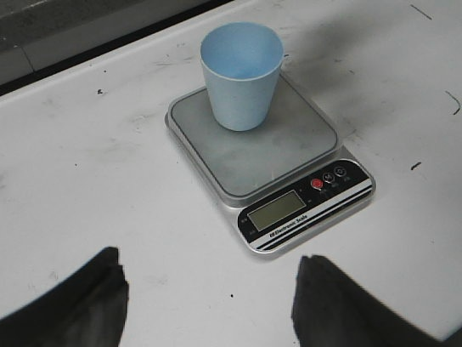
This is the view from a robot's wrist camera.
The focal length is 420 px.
(1) Is the breadth of the cup near column 240, row 53 smaller than 15 cm?
Solution: yes
(2) Could you tell me how long the cup near column 240, row 53 is in the real world?
Solution: Roughly 10.0 cm at its longest.
(3) Using depth, how far is the scale near column 284, row 178 from the cup near column 240, row 53?
Solution: My estimate is 12.7 cm.
